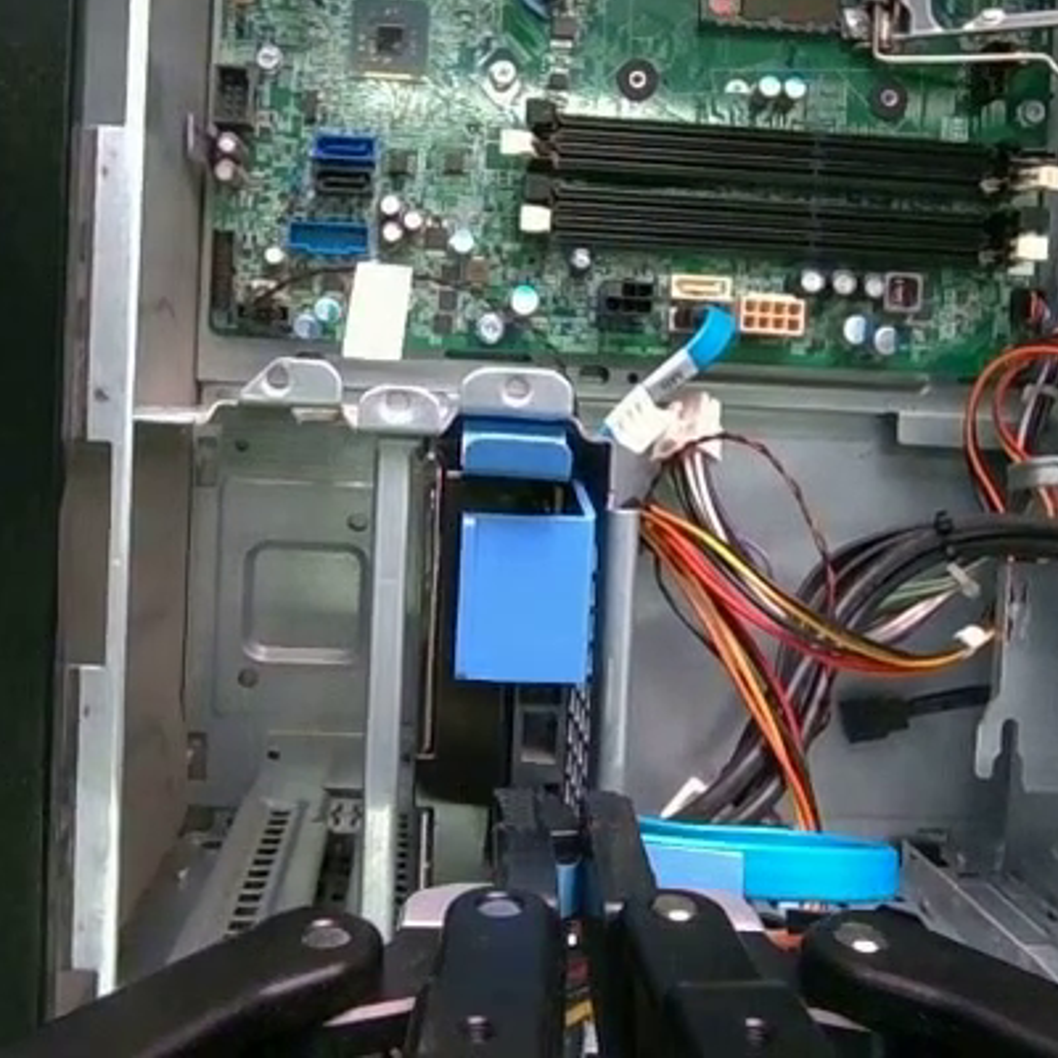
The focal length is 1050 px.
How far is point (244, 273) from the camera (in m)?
0.300
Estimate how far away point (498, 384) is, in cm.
16.3
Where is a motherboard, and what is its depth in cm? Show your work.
Pixel: (548, 64)
Edge pixels: (216, 52), (1048, 85)
Apparent span = sqrt((1048 - 216)^2 + (85 - 52)^2) = 833 px
Actual span: about 24.7 cm
Distance = focal length * actual span / apparent span = 1050 * 24.7 / 833 = 31.1 cm
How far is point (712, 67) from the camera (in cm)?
30.8
